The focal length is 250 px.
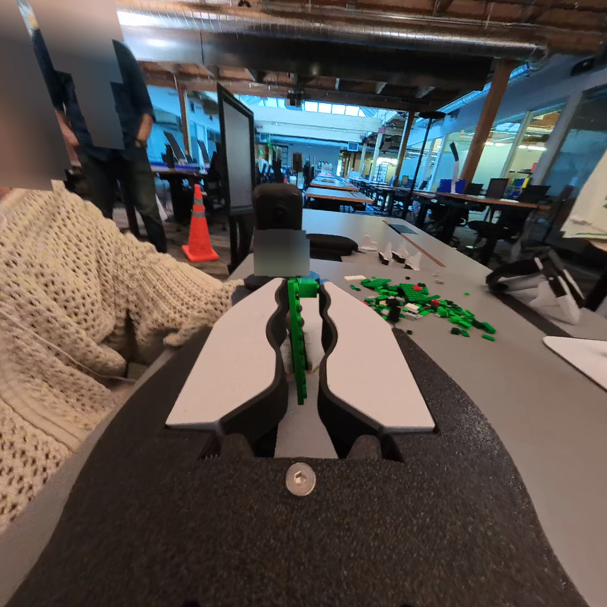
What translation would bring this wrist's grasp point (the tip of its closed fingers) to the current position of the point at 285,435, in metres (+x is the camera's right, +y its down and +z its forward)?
(-0.015, 0.124, 0.077)

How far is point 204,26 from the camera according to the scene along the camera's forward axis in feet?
12.076

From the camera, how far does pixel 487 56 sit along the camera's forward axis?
12.470ft

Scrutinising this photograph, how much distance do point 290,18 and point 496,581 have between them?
5.328 m

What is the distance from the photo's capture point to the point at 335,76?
4225mm

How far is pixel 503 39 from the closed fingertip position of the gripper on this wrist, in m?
5.542

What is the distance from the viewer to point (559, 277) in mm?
477

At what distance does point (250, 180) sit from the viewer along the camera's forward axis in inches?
35.00

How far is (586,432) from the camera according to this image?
10.02 inches

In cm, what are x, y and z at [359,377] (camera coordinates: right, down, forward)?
(1.7, 2.2, 7.5)

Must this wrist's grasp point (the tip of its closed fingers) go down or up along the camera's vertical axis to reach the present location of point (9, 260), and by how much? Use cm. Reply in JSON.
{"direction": "up", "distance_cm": 2.6}

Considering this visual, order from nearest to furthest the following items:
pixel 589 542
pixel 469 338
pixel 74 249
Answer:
pixel 589 542, pixel 74 249, pixel 469 338

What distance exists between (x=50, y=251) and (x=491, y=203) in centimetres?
350.2

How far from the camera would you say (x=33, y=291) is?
0.724 feet

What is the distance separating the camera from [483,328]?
42.1 cm

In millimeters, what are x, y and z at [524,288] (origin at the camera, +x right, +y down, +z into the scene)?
(471, -33, 544)

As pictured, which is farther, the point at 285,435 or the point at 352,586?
the point at 285,435

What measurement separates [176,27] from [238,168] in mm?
4973

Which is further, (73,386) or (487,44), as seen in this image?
(487,44)

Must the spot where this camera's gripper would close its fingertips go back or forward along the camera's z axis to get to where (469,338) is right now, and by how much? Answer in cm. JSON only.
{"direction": "forward", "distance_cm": 24.8}

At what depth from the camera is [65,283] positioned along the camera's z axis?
251 mm

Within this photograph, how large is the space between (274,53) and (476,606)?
5.648 metres

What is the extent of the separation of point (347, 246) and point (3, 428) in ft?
2.523

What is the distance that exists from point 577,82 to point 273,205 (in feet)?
21.364

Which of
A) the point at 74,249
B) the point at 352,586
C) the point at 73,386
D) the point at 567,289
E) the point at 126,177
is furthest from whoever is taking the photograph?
the point at 126,177

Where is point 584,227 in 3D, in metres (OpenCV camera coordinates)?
(0.394, -0.106, 0.358)

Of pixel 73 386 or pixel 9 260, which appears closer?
pixel 9 260
